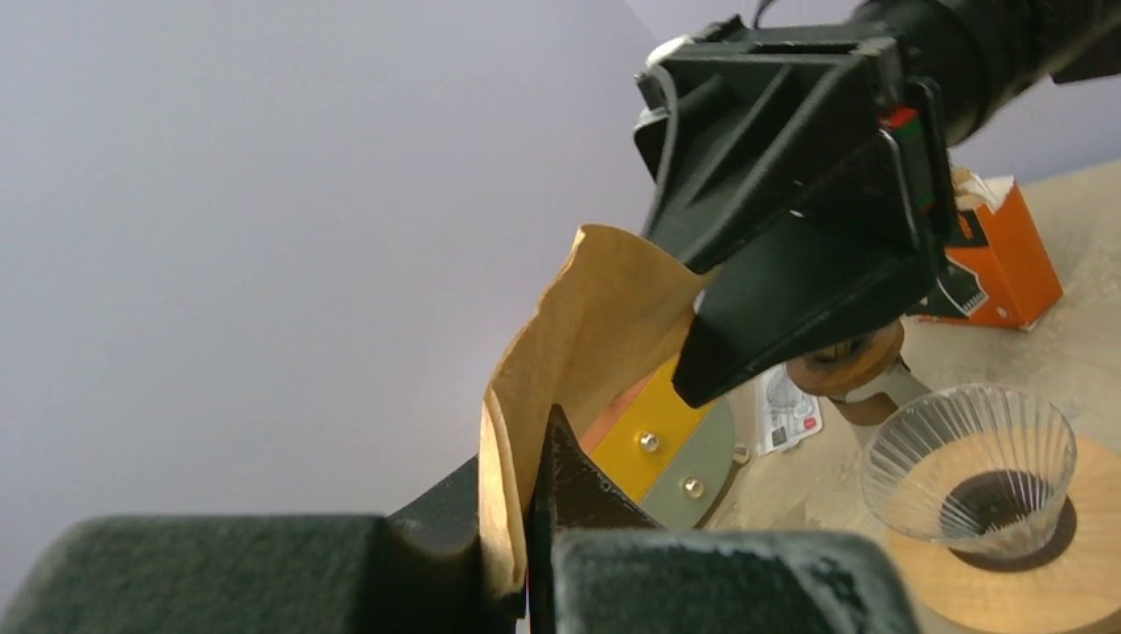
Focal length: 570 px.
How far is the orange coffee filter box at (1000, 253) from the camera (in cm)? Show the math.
Actual size: about 13.6 cm
Edge pixels: (978, 323), (1021, 191)
Size in pixels = sqrt((1021 - 978)^2 + (323 - 191)^2) = 139 px
Distance from the camera = focal length * actual size / size in pixels = 570 * 13.6 / 139 = 55.8 cm
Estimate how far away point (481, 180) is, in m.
0.753
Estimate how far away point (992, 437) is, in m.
0.303
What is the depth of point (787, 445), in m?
0.647
